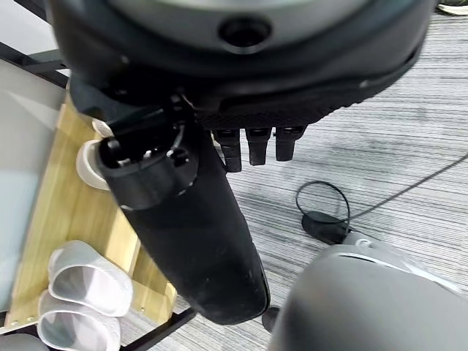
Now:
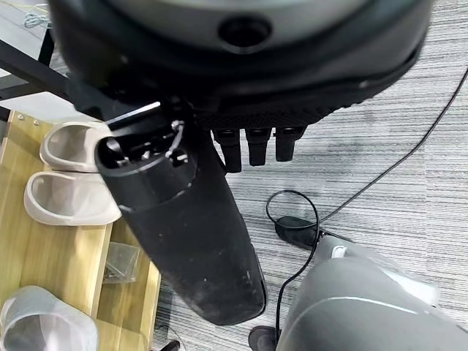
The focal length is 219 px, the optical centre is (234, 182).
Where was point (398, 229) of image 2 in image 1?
[432, 237]
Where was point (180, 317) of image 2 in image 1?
hidden
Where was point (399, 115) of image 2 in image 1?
[457, 117]
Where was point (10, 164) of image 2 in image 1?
[66, 130]
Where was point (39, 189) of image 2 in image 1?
[91, 155]
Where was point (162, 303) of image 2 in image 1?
hidden
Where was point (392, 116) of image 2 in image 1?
[449, 118]
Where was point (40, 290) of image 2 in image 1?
[84, 245]
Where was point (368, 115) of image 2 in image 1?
[420, 113]
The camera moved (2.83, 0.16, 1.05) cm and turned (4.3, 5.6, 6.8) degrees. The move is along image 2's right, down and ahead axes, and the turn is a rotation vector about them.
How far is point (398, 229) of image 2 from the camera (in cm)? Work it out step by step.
Match in image 1: (432, 237)
Lens distortion: small
With the camera's turn undone = (432, 237) rotated by (-4.3, -5.6, -6.8) degrees = (405, 228)
Parallax in x = 405 - 398 = 7 px, too small to triangulate
Depth: about 50.7 cm
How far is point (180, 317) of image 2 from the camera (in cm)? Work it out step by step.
Match in image 1: hidden, so can't triangulate
Depth: about 60.9 cm
